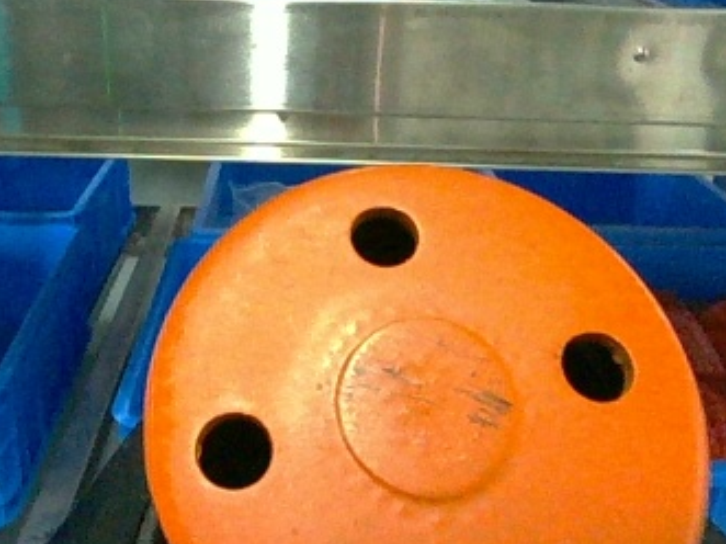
I'd like the distance from the camera to the orange cap at pixel column 426, row 444.
A: 2.7 inches
B: 5.0 inches
-> A
Report the depth value at the spot at pixel column 134, row 227.
A: 18.1 inches
B: 41.1 inches
C: 62.0 inches
D: 27.3 inches
-> C
Depth of the spot at pixel column 724, row 246 from the viewer?
A: 89.3 inches
B: 47.7 inches
-> B
